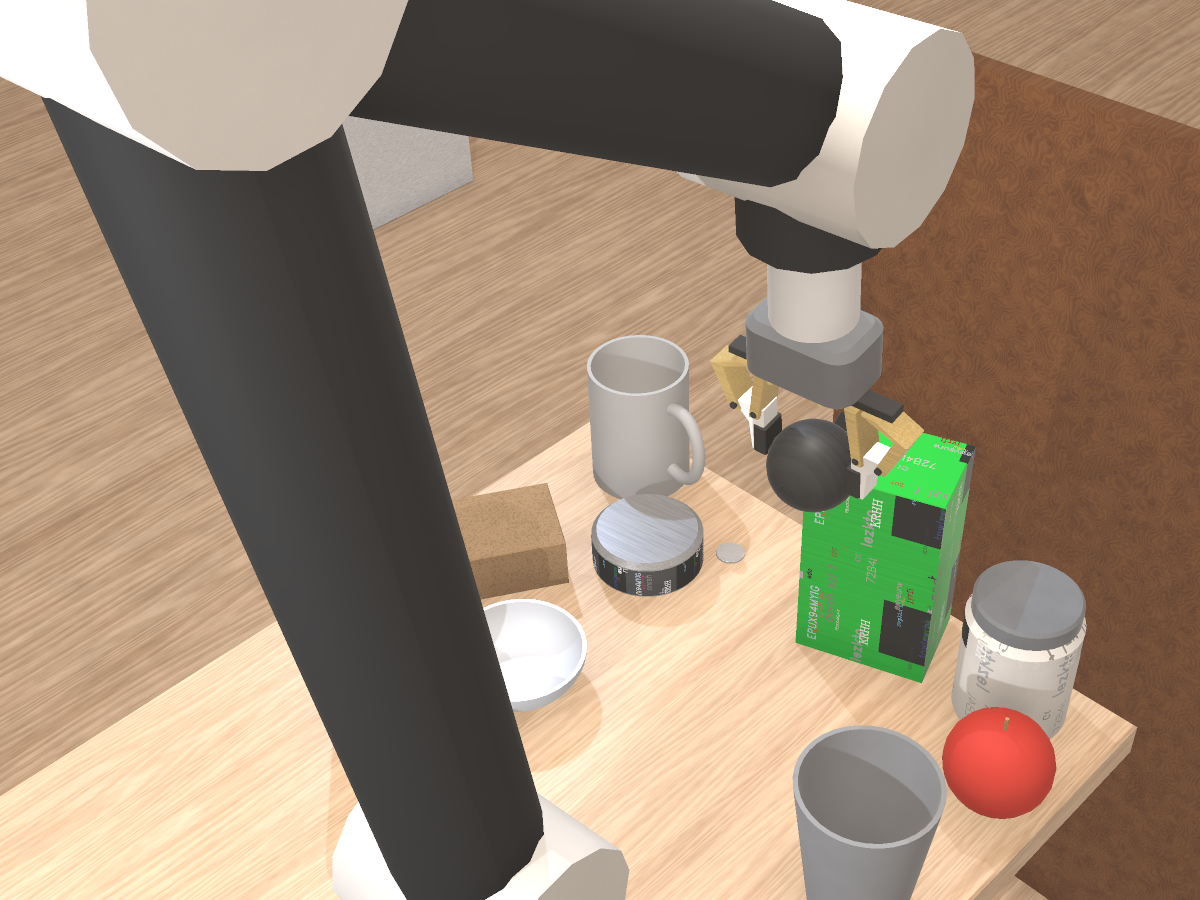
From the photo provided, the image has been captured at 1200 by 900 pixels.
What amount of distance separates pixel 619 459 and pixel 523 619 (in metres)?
0.167

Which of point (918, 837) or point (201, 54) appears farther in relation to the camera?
point (918, 837)

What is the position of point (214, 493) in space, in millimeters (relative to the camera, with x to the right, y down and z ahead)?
(-607, 68, 2377)

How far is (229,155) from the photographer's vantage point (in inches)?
15.89

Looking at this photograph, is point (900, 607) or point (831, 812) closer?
point (831, 812)

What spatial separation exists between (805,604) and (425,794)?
0.458 meters

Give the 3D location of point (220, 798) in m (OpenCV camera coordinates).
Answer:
(-0.252, 0.232, 1.004)

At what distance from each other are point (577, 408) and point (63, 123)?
2.079 m

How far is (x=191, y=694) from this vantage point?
1.076 m

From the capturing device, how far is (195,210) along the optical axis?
0.438 m

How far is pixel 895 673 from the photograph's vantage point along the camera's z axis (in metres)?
1.061

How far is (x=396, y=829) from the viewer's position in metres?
0.688

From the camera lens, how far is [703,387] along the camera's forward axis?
2534 mm

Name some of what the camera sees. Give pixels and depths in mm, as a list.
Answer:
- ball (809, 465): 885 mm
- cup (866, 807): 918 mm

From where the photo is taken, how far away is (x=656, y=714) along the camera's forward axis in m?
1.044

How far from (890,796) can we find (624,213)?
218.4 cm

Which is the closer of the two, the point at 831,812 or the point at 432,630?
the point at 432,630

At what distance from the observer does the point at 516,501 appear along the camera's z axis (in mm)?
1157
